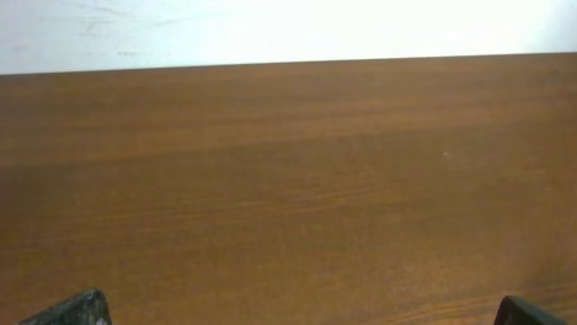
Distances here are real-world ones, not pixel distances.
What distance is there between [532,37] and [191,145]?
59.5 cm

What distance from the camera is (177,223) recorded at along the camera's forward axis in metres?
0.428

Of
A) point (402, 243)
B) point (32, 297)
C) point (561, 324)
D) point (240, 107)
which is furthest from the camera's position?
point (240, 107)

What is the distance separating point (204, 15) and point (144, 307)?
0.355 meters

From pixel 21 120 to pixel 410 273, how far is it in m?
0.483

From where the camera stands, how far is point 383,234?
1.457ft

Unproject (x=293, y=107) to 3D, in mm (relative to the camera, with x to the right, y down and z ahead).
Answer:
(7, -74, 548)

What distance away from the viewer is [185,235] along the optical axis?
420mm

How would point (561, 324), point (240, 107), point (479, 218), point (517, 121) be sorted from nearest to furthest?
1. point (561, 324)
2. point (479, 218)
3. point (240, 107)
4. point (517, 121)

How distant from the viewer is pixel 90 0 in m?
0.478

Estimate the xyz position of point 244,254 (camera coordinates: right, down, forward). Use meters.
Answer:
(-0.045, 0.095, 0.414)

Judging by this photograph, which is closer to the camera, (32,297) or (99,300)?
(99,300)

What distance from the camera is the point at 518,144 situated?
1.818ft

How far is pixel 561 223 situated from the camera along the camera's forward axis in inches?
18.81

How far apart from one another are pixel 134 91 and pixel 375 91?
0.334 meters

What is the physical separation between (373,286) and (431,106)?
11.81 inches

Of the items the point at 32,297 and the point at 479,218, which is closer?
the point at 32,297

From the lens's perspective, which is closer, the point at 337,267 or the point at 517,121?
the point at 337,267

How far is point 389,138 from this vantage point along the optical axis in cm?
53.3

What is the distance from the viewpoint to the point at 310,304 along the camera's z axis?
0.388 m

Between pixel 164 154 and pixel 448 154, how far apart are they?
14.38 inches

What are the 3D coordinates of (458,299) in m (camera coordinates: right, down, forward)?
(0.178, 0.144, 0.404)

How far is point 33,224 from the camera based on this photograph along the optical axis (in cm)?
41.2
